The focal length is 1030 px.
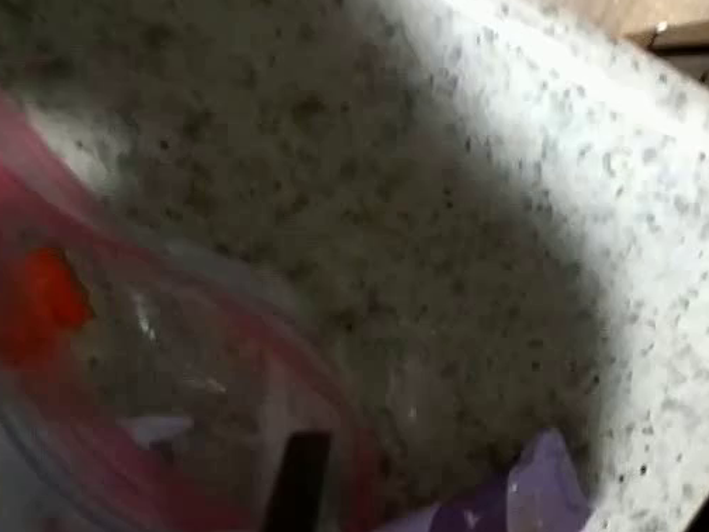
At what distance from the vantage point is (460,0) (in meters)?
0.290

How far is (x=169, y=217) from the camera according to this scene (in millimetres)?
305

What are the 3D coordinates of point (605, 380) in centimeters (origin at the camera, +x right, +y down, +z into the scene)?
(7.6, 3.4, 30.4)

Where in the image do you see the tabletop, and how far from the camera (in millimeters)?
(379, 138), 297 millimeters

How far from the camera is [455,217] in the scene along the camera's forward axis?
299mm

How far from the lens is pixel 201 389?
311 millimetres

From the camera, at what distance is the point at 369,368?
30.8 cm

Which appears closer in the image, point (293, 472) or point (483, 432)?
point (293, 472)

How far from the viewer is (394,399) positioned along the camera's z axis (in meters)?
0.309

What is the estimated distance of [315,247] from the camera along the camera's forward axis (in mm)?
303

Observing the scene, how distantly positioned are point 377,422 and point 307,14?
4.72 inches

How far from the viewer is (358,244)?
0.302 metres

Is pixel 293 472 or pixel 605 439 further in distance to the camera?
pixel 605 439

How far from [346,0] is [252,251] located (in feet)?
0.246

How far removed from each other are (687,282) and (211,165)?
0.142 metres

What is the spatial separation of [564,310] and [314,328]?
74 millimetres

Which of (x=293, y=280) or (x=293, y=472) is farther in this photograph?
(x=293, y=280)

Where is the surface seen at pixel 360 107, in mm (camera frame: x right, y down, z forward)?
(2, -44, 296)

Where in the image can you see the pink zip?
[104, 455]
